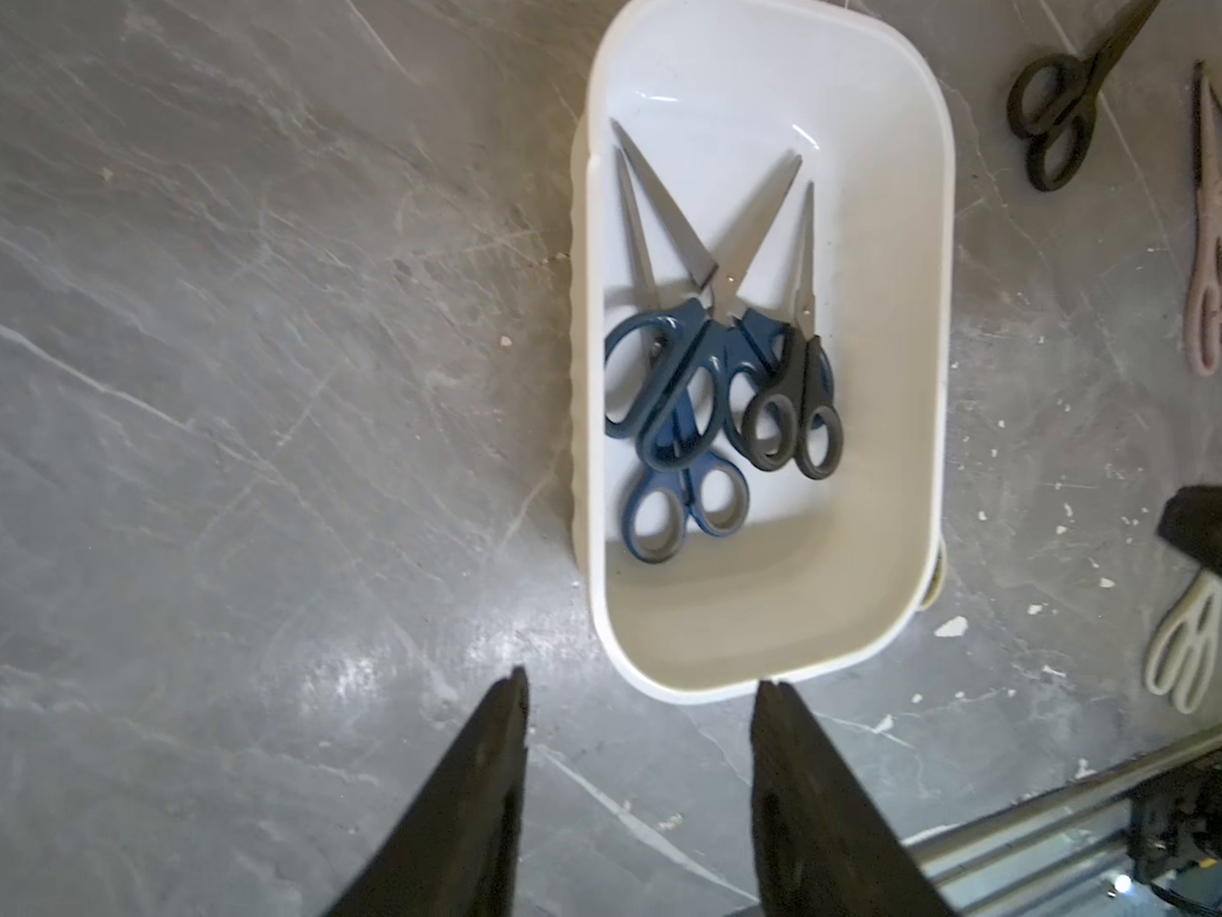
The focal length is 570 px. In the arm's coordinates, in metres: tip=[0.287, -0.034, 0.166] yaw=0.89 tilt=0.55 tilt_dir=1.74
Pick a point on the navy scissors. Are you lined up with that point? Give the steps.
Navy scissors: pixel (676, 485)
Spot straight below the gripper: (491, 495)
Gap right in the picture ≈ 0.083 m
Gap up in the picture ≈ -0.001 m
Picture right, in the arm's axes = (cos(yaw), sin(yaw)) = (cos(0.89), sin(0.89)) = (0.629, 0.777)
Picture up, in the arm's axes = (-sin(yaw), cos(yaw)) = (-0.777, 0.629)
Move = gap right · picture right + gap up · picture up = 0.083 · (0.629, 0.777) + (-0.001) · (-0.777, 0.629) = (0.053, 0.064) m
New position = tip + move = (0.287, -0.034) + (0.053, 0.064) = (0.340, 0.030) m
Length of the move = √(0.053² + 0.064²) = 0.083 m
Lined up (within 0.02 m)? 0.083 ≥ 0.02, so no
